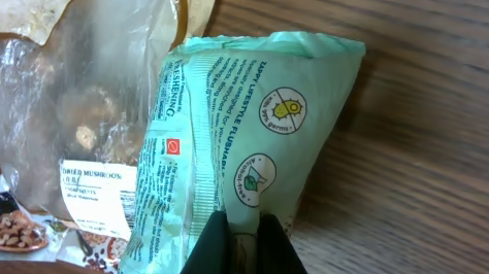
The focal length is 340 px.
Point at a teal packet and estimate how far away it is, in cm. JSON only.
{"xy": [254, 91], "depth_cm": 9.6}
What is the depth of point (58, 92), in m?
0.159
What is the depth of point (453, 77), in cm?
12.0
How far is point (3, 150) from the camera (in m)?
0.174
